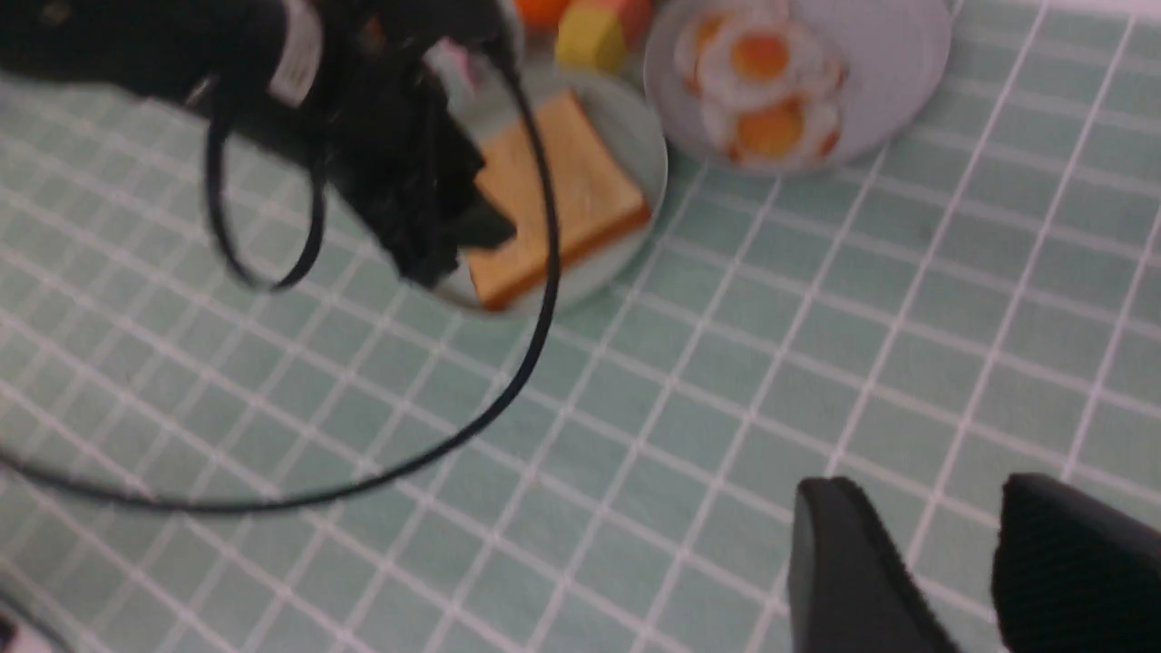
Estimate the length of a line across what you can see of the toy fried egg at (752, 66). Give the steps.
Actual span ≈ 9.2 cm
Endpoints: (697, 66), (843, 66)
Span in the image = 843 − 697 = 146 px
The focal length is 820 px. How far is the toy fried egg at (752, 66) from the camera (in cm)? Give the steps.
Distance from the camera = focal length × actual span / span in the image = 820 × 9.2 / 146 = 51.7 cm
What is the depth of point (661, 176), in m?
0.51
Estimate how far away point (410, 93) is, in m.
0.36
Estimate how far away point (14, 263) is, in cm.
66.7
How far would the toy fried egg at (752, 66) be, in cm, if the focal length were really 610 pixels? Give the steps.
Distance from the camera = focal length × actual span / span in the image = 610 × 9.2 / 146 = 38.4 cm
